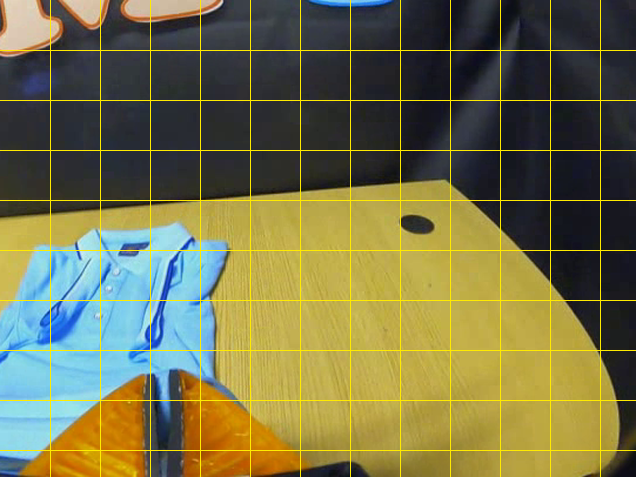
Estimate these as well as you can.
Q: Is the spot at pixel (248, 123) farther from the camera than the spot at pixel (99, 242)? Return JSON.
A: {"answer": true}
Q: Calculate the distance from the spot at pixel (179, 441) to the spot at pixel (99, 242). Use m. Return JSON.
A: {"answer_m": 0.447}
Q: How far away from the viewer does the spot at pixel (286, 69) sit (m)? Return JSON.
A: {"answer_m": 0.519}
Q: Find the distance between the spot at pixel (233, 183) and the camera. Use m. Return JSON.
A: {"answer_m": 0.606}
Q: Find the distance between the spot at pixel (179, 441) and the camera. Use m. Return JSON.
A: {"answer_m": 0.090}
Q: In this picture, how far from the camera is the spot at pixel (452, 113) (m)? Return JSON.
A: {"answer_m": 0.688}
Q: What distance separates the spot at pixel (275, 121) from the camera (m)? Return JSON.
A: {"answer_m": 0.564}
